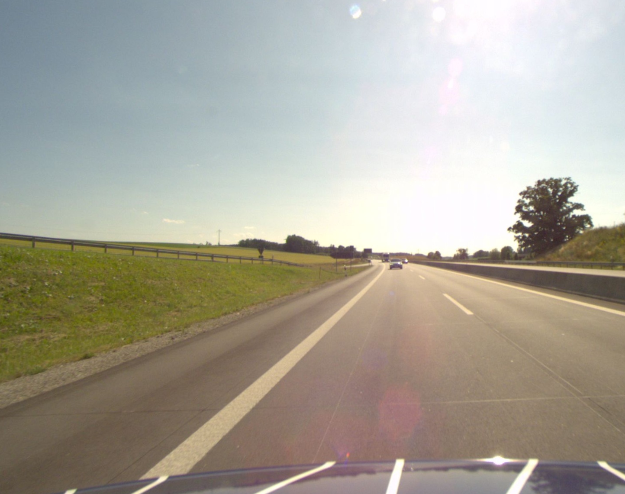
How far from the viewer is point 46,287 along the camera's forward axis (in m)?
14.0

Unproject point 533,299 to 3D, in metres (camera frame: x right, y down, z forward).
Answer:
(7.95, 1.87, 12.74)

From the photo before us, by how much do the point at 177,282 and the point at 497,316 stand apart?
15.2m

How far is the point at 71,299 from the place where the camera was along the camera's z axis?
1392cm

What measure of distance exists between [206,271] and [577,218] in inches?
2884

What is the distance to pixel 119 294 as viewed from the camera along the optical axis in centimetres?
1583

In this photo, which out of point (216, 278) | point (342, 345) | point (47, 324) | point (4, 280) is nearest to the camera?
point (342, 345)

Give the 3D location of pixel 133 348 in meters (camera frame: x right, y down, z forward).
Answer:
(-3.57, 2.15, 9.24)

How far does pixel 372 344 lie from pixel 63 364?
564cm

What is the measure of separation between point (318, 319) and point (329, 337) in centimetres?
270

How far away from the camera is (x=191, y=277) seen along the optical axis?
71.7 ft

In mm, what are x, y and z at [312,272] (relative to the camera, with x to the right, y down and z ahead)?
(491, 2931, 45953)

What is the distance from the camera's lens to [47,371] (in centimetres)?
770

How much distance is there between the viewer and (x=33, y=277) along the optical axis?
14302mm

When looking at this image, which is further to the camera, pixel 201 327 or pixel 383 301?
pixel 383 301

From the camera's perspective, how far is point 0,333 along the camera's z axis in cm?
1103

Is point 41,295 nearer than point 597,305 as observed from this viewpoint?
No

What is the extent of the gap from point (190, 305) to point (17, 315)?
19.1ft

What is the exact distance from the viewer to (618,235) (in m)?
44.7

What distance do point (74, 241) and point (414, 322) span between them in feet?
79.4

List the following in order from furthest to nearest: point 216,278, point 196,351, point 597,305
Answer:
1. point 216,278
2. point 597,305
3. point 196,351

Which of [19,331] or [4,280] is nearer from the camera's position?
[19,331]

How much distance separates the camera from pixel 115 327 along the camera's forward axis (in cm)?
1302
